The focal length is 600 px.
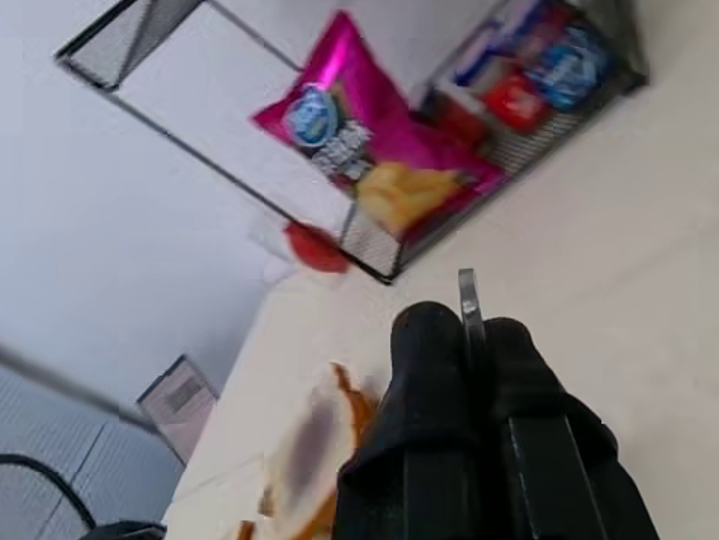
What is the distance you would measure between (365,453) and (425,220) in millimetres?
492

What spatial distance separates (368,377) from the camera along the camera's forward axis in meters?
0.504

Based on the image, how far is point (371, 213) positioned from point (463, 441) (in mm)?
489

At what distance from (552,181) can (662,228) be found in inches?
5.38

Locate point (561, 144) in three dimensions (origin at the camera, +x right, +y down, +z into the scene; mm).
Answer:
(154, -95, 446)

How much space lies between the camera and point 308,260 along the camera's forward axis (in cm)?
71.1

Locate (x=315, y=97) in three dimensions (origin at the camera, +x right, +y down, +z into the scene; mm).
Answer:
(-35, -141, 498)

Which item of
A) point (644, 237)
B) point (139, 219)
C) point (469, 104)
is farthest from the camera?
point (139, 219)

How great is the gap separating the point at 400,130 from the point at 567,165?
0.459ft

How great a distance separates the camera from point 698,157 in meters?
0.305

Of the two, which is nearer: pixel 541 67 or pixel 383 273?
pixel 541 67

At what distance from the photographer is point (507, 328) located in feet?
0.296

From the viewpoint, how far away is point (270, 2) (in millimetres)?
667

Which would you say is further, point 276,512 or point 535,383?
point 276,512

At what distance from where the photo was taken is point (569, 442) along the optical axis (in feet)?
0.204

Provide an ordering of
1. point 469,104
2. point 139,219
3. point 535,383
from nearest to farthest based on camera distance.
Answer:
point 535,383 < point 469,104 < point 139,219

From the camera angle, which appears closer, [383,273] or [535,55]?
[535,55]

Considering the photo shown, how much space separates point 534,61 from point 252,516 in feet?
1.503

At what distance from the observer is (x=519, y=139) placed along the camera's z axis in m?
0.517

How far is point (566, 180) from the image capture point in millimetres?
410

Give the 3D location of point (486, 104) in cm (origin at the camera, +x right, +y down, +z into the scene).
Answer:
(10.5, -13.6, 49.1)

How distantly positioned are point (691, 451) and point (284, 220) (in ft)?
1.823

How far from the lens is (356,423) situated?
404 millimetres
